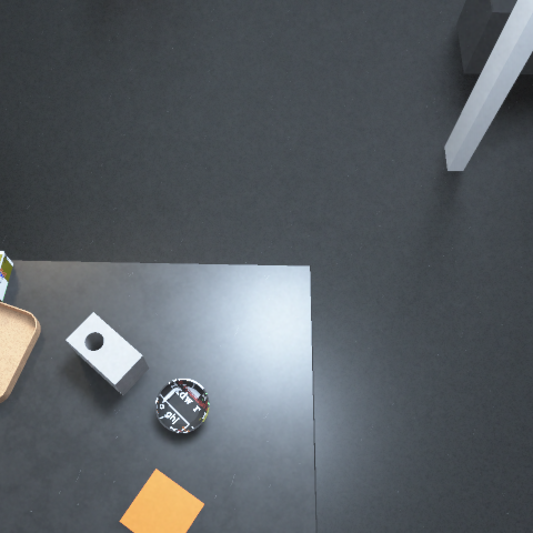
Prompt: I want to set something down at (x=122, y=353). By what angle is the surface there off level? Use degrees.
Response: 0

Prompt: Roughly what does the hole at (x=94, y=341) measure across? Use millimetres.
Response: 30

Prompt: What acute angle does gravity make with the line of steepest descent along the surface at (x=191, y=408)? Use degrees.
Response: 90

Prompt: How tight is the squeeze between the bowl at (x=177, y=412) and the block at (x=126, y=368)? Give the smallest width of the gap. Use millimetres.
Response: 44

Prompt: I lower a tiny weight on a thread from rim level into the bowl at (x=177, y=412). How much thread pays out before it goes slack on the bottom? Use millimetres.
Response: 23

